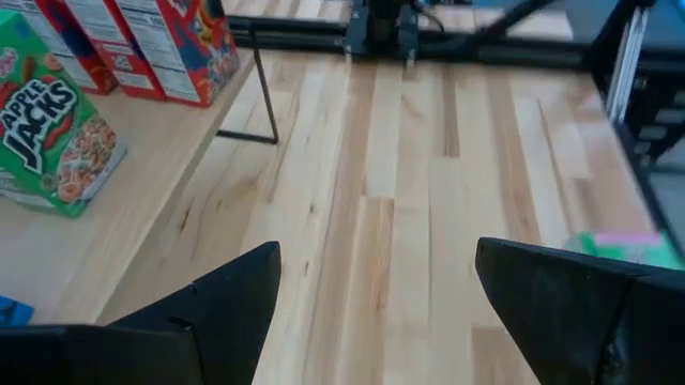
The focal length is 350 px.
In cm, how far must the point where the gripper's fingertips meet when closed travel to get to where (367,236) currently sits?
31.5

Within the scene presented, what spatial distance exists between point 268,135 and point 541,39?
529 mm

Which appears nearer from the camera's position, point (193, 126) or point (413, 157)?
point (193, 126)

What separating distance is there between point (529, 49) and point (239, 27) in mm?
535

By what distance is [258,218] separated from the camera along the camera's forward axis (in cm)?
43.6

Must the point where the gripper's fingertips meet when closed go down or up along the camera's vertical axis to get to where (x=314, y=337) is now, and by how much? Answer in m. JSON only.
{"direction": "down", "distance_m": 0.126}

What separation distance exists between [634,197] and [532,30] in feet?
1.26

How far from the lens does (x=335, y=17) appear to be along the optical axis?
2.289ft

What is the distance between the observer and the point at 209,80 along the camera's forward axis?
12.54 inches

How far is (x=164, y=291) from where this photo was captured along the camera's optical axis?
38.0cm

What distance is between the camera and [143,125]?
0.31 m

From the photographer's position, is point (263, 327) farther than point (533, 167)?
No

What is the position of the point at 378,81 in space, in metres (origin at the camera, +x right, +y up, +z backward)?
(0.057, 0.196, -0.595)

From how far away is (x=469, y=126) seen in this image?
0.53 metres

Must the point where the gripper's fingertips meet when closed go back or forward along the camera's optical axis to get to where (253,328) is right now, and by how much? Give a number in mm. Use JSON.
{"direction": "back", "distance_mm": 26}

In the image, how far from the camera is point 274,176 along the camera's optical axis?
0.48m

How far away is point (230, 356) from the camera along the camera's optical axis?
0.237 feet

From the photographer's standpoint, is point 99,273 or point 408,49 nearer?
point 99,273

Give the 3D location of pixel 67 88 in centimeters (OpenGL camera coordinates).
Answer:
(-18.7, 7.3, -23.1)

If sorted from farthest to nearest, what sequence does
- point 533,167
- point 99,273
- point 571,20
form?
point 571,20 > point 533,167 > point 99,273

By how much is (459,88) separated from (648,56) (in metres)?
0.32

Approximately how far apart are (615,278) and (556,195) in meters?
0.46

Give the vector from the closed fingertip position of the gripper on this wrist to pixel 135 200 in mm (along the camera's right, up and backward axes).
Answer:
(-174, 16, -160)

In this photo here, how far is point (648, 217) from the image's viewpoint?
1.426ft

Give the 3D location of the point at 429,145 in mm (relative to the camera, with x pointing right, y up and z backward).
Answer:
(124, 74, -511)

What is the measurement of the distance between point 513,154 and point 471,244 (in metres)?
0.17

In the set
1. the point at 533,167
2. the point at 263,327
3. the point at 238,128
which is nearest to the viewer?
the point at 263,327
